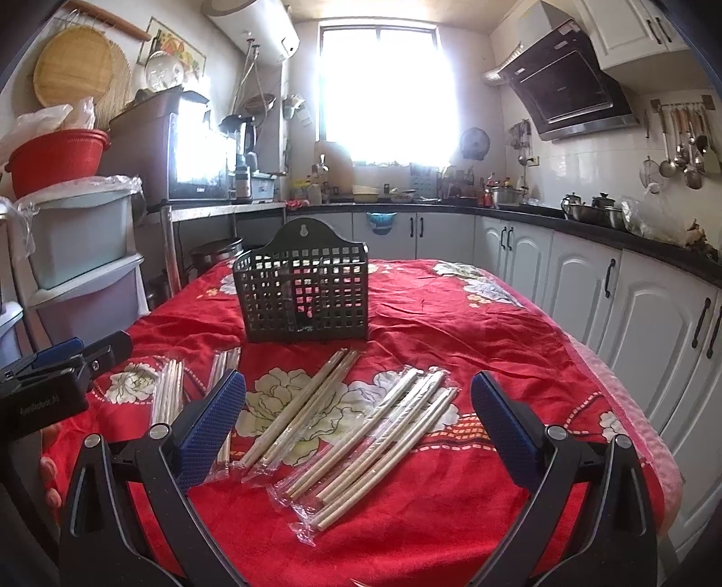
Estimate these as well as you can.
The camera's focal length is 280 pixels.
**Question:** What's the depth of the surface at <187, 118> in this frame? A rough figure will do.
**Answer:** 57 centimeters

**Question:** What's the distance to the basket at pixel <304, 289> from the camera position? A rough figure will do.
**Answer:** 35 centimeters

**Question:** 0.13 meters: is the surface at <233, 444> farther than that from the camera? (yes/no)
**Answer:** yes

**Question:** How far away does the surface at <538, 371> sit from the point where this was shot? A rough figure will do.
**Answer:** 26 centimeters

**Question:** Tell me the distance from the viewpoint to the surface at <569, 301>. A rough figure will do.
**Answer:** 83 centimeters

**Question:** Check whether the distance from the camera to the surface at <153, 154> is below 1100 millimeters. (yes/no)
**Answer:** yes

